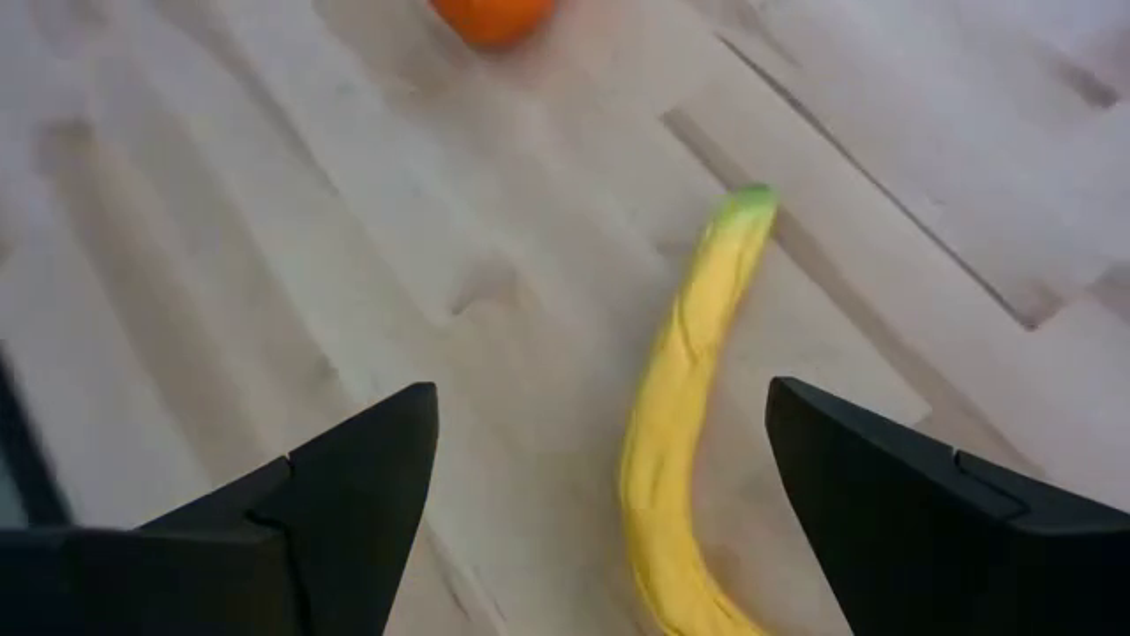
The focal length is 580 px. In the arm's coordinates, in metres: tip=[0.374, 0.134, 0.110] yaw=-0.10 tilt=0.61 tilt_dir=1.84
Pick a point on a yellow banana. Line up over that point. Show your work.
Yellow banana: pixel (687, 424)
Where the gripper would land: (659, 423)
Error right in the picture ≈ 0.009 m
Error up in the picture ≈ 0.000 m
Picture right, in the arm's axes = (cos(yaw), sin(yaw)) = (cos(-0.10), sin(-0.10)) = (0.995, -0.100)
Picture up, in the arm's axes = (-sin(yaw), cos(yaw)) = (0.100, 0.995)
Move = error right × picture right + error up × picture up = 0.009 × (0.995, -0.100) + 0.000 × (0.100, 0.995) = (0.009, -0.001) m
Target = tip + move = (0.374, 0.134) + (0.009, -0.001) = (0.383, 0.133) m
Distance to move = √(0.009² + (-0.001)²) = 0.009 m
Lined up before moving (within 0.02 m)? 0.009 < 0.02, so yes
